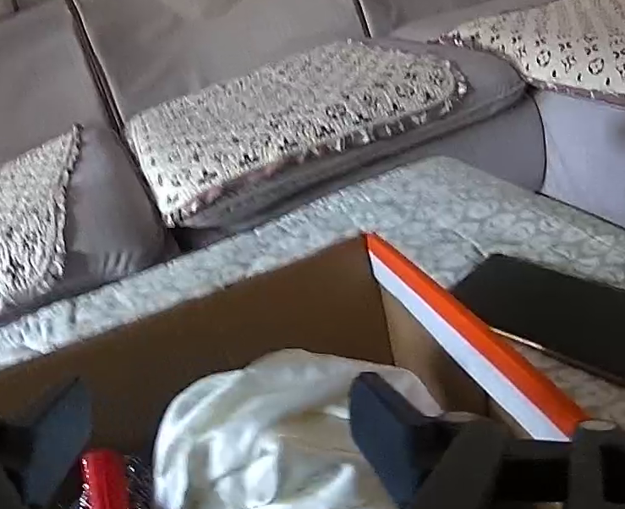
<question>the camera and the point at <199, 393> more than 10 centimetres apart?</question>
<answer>Yes.</answer>
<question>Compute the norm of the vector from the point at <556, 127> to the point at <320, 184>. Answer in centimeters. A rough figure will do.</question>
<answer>36</answer>
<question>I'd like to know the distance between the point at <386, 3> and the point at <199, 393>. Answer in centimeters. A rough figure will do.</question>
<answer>125</answer>
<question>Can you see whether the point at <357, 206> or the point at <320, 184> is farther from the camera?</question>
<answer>point at <320, 184></answer>
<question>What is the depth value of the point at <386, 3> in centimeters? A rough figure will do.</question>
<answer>127</answer>
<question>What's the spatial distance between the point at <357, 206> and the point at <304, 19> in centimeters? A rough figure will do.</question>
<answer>92</answer>
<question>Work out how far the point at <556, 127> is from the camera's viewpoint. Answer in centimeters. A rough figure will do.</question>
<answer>83</answer>
